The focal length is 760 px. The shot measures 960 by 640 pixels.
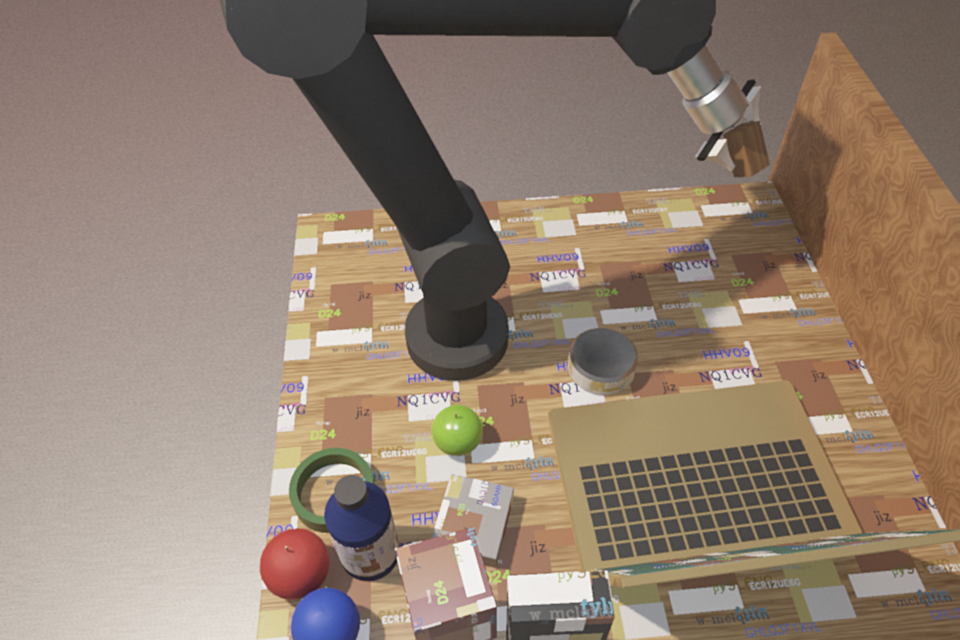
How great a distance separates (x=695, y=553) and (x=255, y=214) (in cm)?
167.0

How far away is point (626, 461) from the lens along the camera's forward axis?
86.8cm

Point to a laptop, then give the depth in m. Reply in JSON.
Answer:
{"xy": [706, 486], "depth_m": 0.845}

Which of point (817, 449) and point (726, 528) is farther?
point (817, 449)

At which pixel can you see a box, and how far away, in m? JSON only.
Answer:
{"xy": [448, 588], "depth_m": 0.616}

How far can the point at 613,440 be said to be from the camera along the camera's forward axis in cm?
88.6

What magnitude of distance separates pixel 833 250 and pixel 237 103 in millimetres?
2015

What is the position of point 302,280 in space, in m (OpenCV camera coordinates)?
(-0.252, -0.056, 1.071)

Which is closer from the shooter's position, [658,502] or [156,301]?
[658,502]

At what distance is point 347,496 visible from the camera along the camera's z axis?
698 millimetres

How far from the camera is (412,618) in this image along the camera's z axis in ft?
1.97

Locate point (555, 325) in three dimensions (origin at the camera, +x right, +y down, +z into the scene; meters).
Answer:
(0.101, 0.007, 1.012)

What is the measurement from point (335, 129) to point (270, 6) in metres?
0.14

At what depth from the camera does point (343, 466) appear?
34.78 inches

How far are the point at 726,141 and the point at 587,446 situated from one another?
15.16 inches

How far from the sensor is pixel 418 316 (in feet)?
3.22

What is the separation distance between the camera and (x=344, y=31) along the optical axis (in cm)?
57.1

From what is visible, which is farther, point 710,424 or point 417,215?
point 710,424

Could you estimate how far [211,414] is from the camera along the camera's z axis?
1707 millimetres
